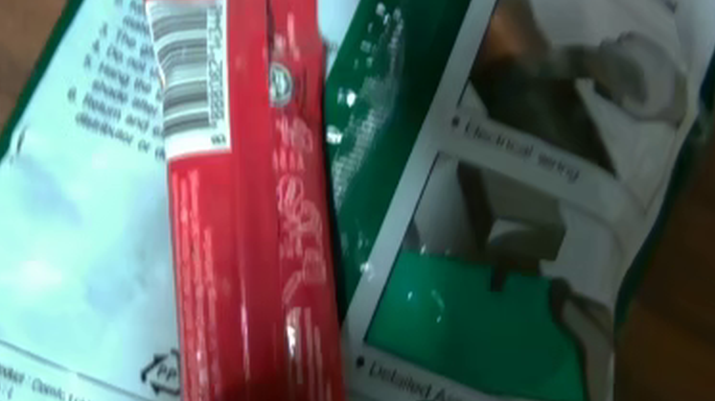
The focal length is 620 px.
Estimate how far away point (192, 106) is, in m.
0.106
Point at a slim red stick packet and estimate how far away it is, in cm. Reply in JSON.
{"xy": [232, 10], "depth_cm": 11.1}
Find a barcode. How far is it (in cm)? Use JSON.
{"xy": [184, 20], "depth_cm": 11.1}
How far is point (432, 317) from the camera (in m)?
0.113
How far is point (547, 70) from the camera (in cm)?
12.2
